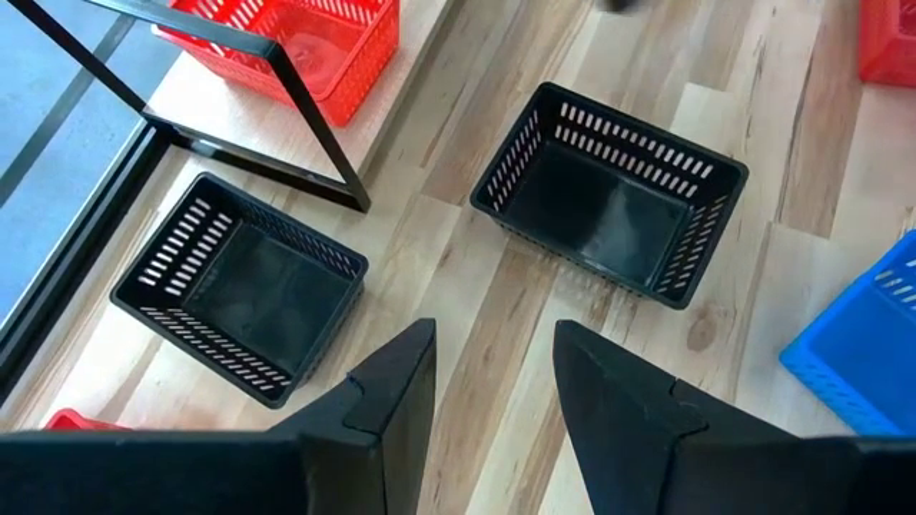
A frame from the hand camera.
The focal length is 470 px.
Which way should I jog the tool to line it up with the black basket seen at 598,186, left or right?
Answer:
right
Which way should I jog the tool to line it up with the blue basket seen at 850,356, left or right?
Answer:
right
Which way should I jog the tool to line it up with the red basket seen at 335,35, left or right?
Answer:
left
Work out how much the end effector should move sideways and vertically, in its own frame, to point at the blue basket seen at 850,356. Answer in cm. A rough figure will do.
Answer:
26 cm to the right; 12 cm down
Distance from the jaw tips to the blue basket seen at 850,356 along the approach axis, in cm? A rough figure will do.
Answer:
approx. 18 cm
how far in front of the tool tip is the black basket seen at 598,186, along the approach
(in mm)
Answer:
approx. 278 mm
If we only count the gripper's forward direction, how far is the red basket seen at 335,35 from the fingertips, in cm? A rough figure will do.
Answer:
approx. 35 cm
